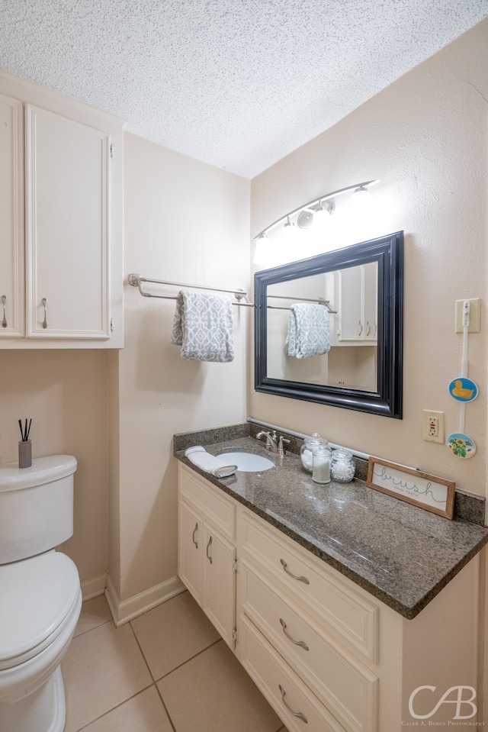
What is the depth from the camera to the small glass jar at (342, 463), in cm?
129.7
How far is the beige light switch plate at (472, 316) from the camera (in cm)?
99.9
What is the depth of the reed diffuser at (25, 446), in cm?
141.7
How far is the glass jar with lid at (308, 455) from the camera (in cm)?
138.8
